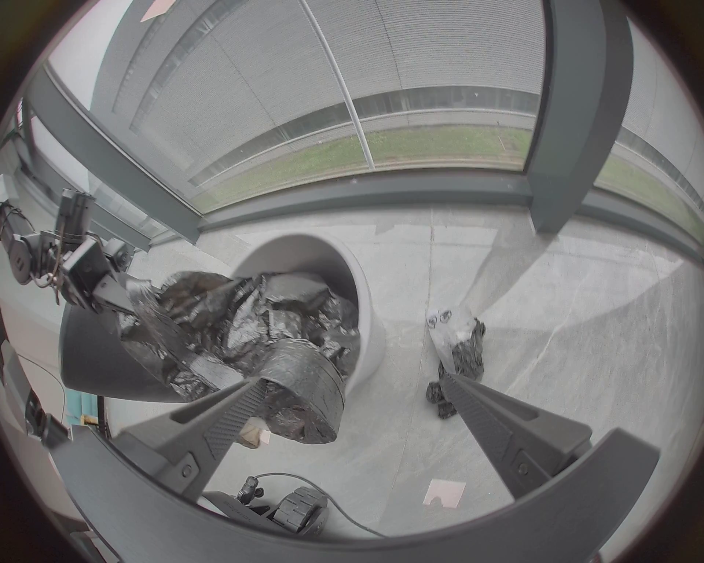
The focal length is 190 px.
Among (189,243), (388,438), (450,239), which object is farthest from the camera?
(189,243)

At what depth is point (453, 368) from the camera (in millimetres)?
264

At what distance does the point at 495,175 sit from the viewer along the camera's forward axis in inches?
13.93

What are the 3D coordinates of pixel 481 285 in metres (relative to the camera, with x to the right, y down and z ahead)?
(0.265, 0.005, 0.339)

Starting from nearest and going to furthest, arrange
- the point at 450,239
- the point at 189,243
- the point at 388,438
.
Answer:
the point at 388,438 → the point at 450,239 → the point at 189,243

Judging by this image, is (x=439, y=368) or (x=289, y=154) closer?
(x=439, y=368)

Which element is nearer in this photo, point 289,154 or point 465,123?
point 465,123

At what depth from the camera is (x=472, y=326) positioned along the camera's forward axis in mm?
263

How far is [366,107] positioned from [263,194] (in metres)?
0.49

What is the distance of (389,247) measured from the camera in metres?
0.44

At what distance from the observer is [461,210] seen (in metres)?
0.41

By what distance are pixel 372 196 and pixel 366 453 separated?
59.1 cm

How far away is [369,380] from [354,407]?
6.4 centimetres

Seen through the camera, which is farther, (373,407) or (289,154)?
(289,154)

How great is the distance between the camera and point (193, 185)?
617 mm

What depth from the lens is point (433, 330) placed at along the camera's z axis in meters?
0.31

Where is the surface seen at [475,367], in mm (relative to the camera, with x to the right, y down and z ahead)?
(180, 123, 233)

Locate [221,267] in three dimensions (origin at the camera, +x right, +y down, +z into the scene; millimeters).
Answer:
(-511, -63, 655)

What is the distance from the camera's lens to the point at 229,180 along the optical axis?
1.934ft

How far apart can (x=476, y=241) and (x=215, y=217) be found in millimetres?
1026

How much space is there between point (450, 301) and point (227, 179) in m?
0.83

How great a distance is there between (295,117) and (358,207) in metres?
0.29

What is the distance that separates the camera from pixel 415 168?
0.44 metres
